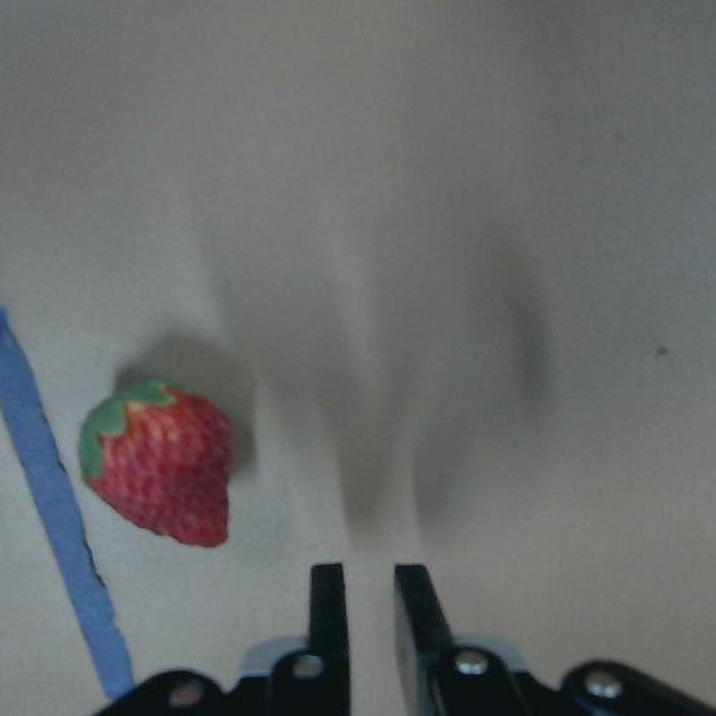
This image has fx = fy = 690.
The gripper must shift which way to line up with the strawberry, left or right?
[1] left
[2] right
[1] left
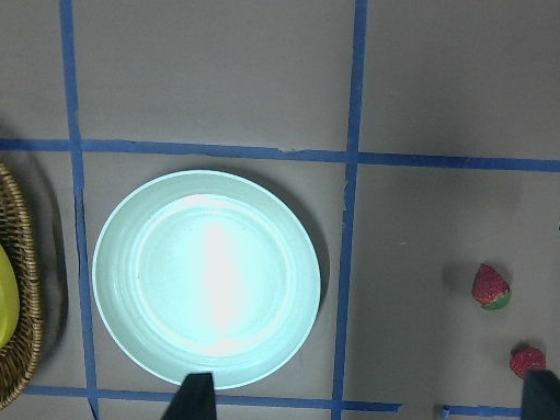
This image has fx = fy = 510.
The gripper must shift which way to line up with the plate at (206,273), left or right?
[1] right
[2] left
[2] left
